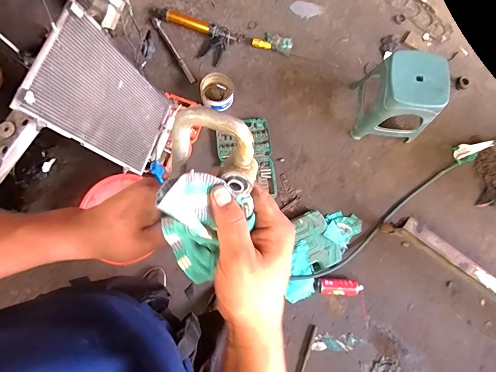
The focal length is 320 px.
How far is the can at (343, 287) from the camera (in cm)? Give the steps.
Opposite edges: (316, 286), (363, 288)
Actual size ≈ 20.9 cm
Size in pixels = √((363 - 316)² + (288 - 286)²) = 47 px
Depth = focal length × actual size / size in pixels = 320 × 20.9 / 47 = 142.3 cm
